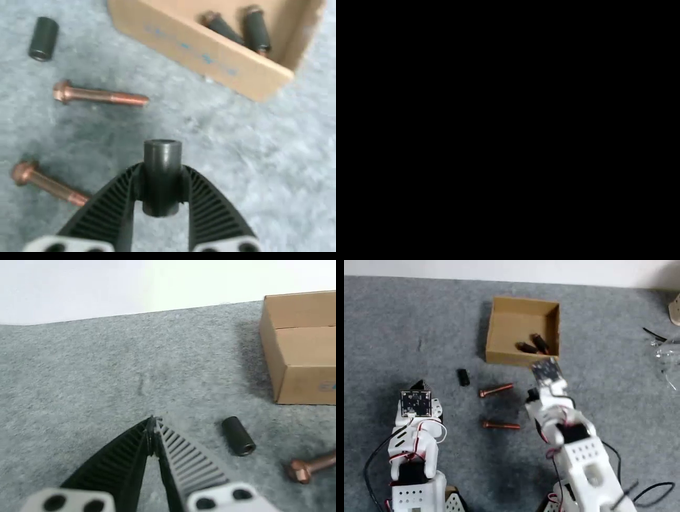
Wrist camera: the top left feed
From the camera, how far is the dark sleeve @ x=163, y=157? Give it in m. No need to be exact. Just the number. 0.12
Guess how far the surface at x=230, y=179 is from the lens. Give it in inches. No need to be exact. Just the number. 7
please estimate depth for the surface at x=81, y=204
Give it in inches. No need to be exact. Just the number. 7
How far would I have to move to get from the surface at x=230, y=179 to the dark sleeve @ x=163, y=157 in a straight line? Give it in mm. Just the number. 87
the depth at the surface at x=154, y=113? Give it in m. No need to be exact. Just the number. 0.20
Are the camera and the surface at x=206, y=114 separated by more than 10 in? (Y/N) N.
